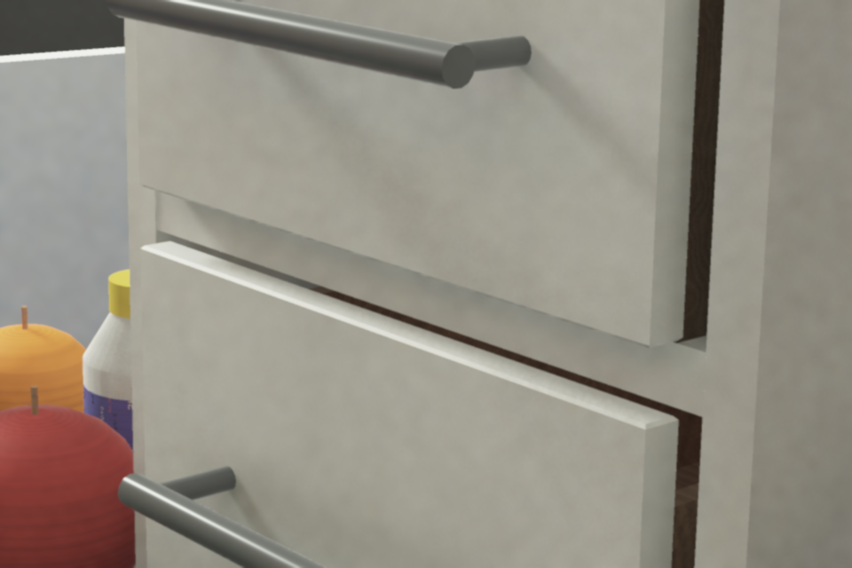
<question>Compute the depth difference, the point at (33, 373) minus the point at (843, 80). Measure in centimeters. Round it.</question>
<answer>40 cm</answer>
<question>Compute the depth difference, the point at (380, 520) minus the point at (804, 248). Measure in centimeters. Round it.</question>
<answer>11 cm</answer>
<question>Compute the depth difference, the point at (223, 469) minus the point at (832, 490). Measure in centimeters. Round it.</question>
<answer>13 cm</answer>
<question>Say the depth of the point at (526, 209). Measure in centimeters. Round it.</question>
<answer>55 cm</answer>
<question>Find the real distance, not the image one, between the point at (526, 209) and the point at (804, 248). Measure in centimeters. Round it.</question>
<answer>8 cm</answer>
<question>Estimate the real-world distance between the point at (380, 520) and the point at (832, 490). Measure in centimeters. Round it.</question>
<answer>14 cm</answer>
<question>Estimate the true distance between the point at (223, 469) and the point at (33, 373). Measure in centimeters. Round it.</question>
<answer>26 cm</answer>
